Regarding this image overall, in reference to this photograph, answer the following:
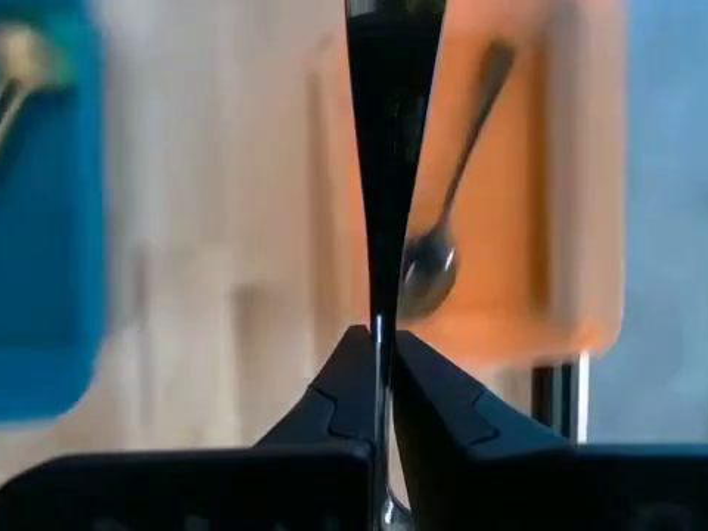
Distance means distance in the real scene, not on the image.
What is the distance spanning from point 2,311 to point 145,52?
0.143 metres

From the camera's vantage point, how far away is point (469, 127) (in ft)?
0.914

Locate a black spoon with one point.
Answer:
(446, 235)

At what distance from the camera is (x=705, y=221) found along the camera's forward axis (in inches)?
51.81

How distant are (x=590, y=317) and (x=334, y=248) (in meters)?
0.142

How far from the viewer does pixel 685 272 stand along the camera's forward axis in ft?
4.304

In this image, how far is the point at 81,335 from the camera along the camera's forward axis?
9.15 inches

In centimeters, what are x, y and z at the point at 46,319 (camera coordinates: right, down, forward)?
(-14.9, 2.6, 22.7)

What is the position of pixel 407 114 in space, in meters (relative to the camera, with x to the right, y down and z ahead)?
(0.010, -0.028, 0.087)

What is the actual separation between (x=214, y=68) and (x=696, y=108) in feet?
4.793

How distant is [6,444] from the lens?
0.227 metres

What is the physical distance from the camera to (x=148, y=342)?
24.3cm

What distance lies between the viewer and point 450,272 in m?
0.276

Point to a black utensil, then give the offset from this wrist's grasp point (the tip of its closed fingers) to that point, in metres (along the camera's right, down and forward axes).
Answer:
(385, 162), offset (-0.003, -0.038, -0.020)

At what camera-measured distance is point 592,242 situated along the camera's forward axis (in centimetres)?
25.8

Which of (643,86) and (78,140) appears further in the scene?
(643,86)

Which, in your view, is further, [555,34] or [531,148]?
[531,148]

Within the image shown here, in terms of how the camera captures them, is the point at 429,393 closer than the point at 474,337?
Yes

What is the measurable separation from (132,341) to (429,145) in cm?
19.3
